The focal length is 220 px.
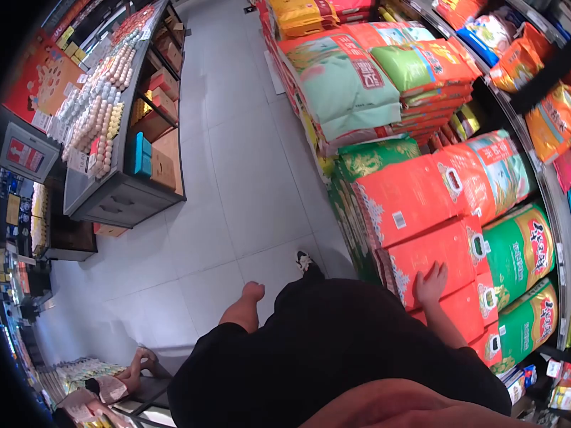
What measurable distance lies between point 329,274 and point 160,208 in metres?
1.604

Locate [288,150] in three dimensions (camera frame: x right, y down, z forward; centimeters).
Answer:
(1.2, -52.1, 176.5)

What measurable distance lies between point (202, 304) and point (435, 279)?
5.629ft

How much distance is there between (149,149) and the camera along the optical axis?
1.502 m

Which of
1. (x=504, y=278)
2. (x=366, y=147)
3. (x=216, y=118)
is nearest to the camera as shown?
(x=504, y=278)

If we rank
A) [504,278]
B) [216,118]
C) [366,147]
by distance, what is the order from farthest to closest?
1. [216,118]
2. [366,147]
3. [504,278]

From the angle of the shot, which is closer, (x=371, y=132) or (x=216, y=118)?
(x=371, y=132)

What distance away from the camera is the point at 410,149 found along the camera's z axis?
84.4cm

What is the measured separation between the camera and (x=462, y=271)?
0.589m

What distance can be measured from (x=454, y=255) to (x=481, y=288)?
0.734ft

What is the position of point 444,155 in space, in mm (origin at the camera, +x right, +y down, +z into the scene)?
(636, -245, 701)

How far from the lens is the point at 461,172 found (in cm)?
66.0

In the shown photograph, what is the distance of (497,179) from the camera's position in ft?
1.919

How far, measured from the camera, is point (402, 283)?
0.642 m

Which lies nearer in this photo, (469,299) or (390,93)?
(469,299)

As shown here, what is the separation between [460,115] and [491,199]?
0.712m

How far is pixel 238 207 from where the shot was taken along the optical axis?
1739 mm

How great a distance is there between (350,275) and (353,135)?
937mm

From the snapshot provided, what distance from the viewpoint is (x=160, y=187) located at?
1647 millimetres

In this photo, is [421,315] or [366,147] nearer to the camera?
[421,315]

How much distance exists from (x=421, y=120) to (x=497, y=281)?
886mm

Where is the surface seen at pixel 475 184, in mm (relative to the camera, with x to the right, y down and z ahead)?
(751, -122, 629)

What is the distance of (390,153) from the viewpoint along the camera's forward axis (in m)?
0.865
